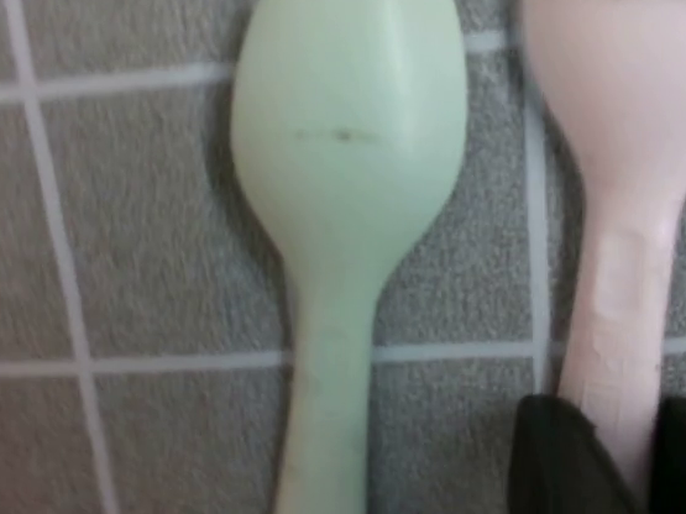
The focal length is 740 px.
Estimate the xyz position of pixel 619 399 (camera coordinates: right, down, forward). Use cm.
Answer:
(4.0, 2.1, 11.0)

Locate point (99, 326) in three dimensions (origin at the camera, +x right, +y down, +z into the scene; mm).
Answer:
(-43, 12, 129)

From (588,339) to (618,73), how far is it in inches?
1.49

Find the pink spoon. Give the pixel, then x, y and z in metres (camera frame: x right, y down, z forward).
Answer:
[635,148], at (0.040, -0.015, 0.104)

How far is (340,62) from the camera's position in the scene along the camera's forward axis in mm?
102

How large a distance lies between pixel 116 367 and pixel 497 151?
75 mm

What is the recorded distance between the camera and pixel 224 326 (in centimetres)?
12.7

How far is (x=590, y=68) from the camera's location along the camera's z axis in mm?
101

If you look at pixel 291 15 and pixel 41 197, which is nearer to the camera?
pixel 291 15

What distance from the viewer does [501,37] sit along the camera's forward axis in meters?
0.110

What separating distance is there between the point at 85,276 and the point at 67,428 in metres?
0.030

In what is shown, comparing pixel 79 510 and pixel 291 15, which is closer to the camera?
pixel 291 15

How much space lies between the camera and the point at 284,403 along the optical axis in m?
0.129

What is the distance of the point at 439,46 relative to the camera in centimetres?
10.4

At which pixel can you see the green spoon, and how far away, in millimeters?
(345, 161), 105 millimeters

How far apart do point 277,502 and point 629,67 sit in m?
0.090

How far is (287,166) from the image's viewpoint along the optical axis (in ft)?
0.349

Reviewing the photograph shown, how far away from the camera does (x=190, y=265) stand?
12.5 centimetres
